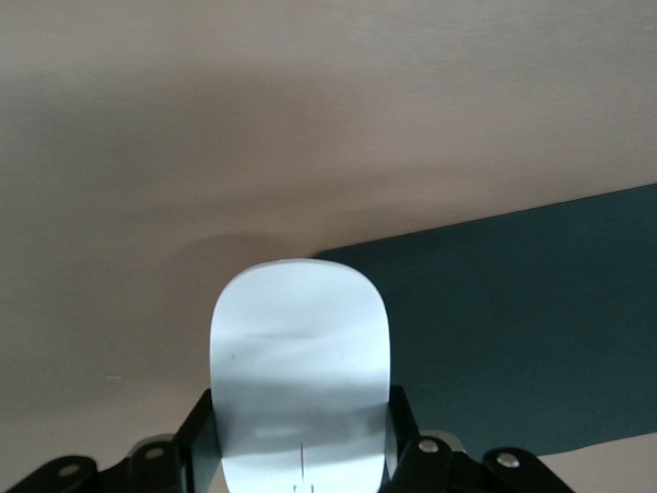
Q1. What depth does the camera see the white mouse at <301, 379> at, in inches? Answer in a sentence.
A1. I'd say 5.7 inches.

Q2. Point <559, 400> vs point <285, 143>, which is nearer the lens? Answer in a sentence.
A2. Point <285, 143> is closest.

Q3. In three-dimensional space, how far apart are the white mouse at <301, 379> and point <285, 143>, in inches? Answer in a sentence.
A3. The distance is about 3.6 inches.

Q4. What depth would a depth sensor at the camera report for point <260, 408>, in inches? Tell me briefly.
A4. Around 5.8 inches.

Q5. Which of these two is further from the camera: point <259, 382>, point <515, 238>? Answer in a sentence.
A5. Point <515, 238> is the farther one.

Q6. Work out how far point <289, 53> is from the camera's viewpoint. Give it in inches. Tell me briefly.
A6. 6.2 inches or so.

